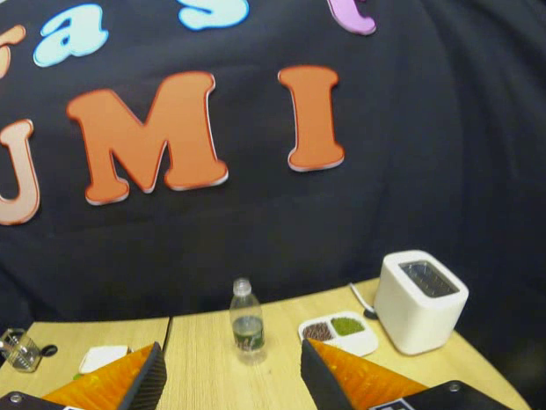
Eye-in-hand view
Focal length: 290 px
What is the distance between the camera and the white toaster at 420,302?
~0.429 m

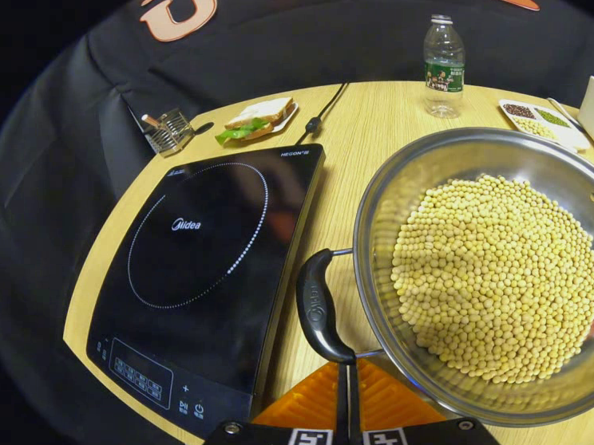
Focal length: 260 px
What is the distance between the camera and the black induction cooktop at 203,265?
~0.211 m

